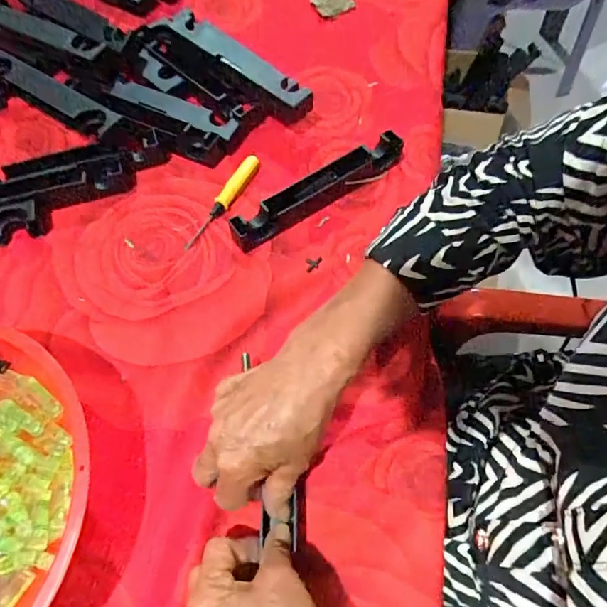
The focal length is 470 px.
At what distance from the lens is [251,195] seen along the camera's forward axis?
0.49 m

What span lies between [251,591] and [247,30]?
0.70 metres

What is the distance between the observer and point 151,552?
0.34 meters

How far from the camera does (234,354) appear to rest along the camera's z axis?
0.39 meters

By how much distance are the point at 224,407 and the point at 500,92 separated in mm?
1081

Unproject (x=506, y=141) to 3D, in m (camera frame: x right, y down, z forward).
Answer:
(0.136, -0.109, 0.319)

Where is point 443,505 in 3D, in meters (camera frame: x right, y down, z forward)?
(0.103, 0.148, 0.349)

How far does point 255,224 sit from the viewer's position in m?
0.45

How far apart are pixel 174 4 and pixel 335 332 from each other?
1.836 ft

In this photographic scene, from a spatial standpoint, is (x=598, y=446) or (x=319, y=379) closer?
(x=598, y=446)

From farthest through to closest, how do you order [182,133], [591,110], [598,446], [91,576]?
[182,133] → [91,576] → [591,110] → [598,446]

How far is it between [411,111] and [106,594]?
0.52 m

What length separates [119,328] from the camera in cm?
41.0

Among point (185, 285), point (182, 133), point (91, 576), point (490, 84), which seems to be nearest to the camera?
point (91, 576)

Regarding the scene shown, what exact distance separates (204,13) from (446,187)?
0.54 m

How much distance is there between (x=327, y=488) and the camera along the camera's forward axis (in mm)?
350

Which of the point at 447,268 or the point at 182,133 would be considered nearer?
the point at 447,268

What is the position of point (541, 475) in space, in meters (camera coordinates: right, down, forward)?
(0.148, 0.107, 0.295)

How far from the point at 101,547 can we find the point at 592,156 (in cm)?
40.5

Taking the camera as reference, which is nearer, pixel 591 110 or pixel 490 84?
pixel 591 110

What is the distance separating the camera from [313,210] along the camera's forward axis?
0.48 metres

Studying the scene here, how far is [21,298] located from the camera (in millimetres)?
423

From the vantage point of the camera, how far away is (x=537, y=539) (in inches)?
10.77
